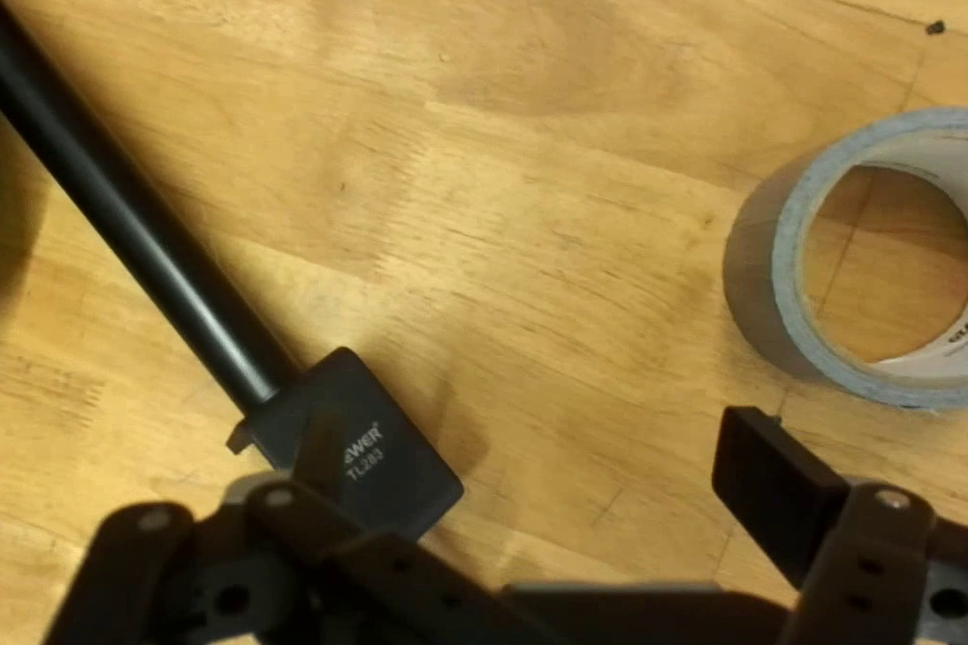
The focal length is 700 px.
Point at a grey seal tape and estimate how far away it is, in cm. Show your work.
Position in the image: (944, 144)
Edge pixels: (866, 127), (866, 398)
Apparent span = 398 - 127 = 271 px
Actual span ~ 8.3 cm
Depth = focal length * actual span / apparent span = 700 * 8.3 / 271 = 21.4 cm
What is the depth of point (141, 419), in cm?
30.3
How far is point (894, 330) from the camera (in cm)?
25.9
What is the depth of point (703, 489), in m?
0.272
